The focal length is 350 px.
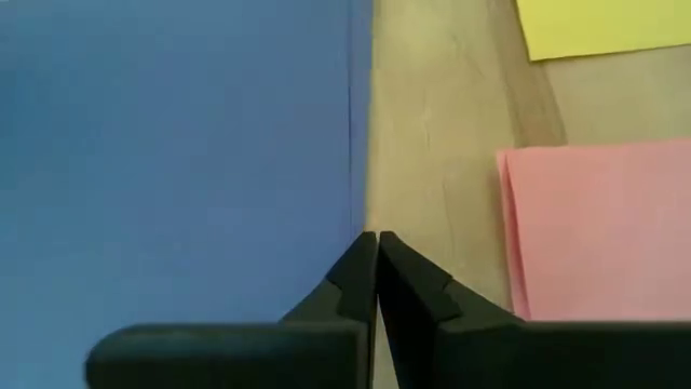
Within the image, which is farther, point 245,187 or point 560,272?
point 245,187

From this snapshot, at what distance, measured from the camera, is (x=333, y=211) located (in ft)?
0.39

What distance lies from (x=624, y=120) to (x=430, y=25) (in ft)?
0.24

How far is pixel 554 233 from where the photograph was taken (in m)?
0.10

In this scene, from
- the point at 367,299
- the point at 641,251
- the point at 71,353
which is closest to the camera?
the point at 367,299

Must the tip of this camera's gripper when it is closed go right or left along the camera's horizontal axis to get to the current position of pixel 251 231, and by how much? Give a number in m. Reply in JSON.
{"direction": "left", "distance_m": 0.044}

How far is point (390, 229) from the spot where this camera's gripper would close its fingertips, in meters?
0.009

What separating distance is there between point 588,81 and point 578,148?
1.02 inches

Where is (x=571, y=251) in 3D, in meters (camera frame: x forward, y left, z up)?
(0.097, -0.063, -0.015)

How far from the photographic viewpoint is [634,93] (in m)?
0.11

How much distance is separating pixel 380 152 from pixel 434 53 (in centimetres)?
4.5

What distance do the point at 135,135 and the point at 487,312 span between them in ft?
0.48

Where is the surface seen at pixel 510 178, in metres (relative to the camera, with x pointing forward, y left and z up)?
(0.108, -0.051, 0.005)

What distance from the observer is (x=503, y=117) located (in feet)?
0.38

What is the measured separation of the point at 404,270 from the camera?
0.254 ft

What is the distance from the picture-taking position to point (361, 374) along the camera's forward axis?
36 millimetres

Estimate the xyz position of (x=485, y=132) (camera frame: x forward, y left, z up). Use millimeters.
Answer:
(116, -46, 21)

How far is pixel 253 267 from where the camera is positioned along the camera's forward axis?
0.12m

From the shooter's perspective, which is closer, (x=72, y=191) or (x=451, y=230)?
(x=451, y=230)

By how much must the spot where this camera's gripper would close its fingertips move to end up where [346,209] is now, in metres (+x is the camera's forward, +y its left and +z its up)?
(0.009, 0.011, 0.014)

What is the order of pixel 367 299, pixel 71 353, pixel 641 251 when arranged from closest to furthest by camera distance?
1. pixel 367 299
2. pixel 641 251
3. pixel 71 353

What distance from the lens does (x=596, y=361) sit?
3.5 cm

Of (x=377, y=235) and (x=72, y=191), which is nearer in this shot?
(x=377, y=235)

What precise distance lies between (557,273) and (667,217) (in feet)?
0.11

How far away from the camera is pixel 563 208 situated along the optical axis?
0.10 meters

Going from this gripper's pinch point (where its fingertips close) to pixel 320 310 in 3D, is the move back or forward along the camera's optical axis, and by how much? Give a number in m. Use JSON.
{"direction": "back", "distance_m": 0.049}

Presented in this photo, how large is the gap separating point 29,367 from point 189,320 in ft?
0.20
